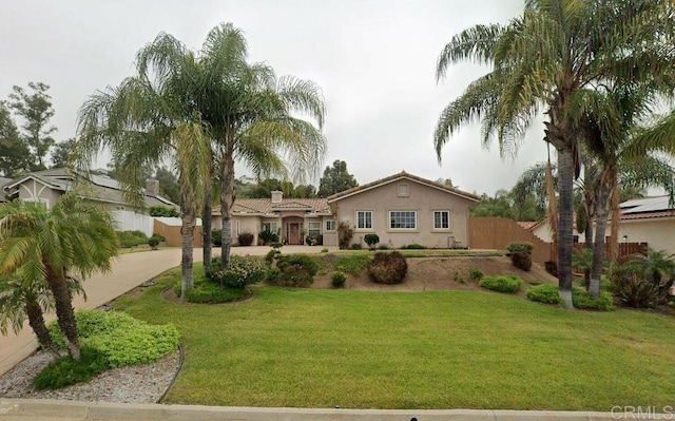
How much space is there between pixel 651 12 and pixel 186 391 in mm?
12354

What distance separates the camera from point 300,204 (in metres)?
29.7

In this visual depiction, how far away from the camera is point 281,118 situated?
10438mm

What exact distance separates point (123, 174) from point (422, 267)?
10.7m

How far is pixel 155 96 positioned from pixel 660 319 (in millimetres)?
14176

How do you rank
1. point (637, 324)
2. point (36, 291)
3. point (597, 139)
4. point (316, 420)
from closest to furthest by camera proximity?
point (316, 420), point (36, 291), point (637, 324), point (597, 139)

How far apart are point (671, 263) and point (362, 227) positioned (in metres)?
13.5

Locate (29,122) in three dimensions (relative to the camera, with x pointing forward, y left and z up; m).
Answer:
(38.50, 33.76, 9.58)

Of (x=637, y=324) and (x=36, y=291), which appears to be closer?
(x=36, y=291)

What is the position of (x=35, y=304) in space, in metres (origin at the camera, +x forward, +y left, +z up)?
(4.99, 4.29, -1.33)

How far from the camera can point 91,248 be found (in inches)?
191

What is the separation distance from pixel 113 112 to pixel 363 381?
28.2ft

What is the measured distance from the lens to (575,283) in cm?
1416

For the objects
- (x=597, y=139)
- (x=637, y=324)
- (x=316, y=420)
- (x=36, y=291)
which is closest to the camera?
(x=316, y=420)

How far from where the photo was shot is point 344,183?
5238 centimetres

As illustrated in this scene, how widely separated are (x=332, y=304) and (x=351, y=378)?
16.1 feet

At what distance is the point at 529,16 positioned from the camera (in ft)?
28.7

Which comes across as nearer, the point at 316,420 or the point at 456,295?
the point at 316,420

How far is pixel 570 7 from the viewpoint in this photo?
8844 mm

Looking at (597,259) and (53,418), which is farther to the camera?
(597,259)

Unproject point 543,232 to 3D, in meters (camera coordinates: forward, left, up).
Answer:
(27.42, -16.07, -1.73)

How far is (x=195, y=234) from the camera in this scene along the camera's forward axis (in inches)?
1165

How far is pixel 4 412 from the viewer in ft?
13.8
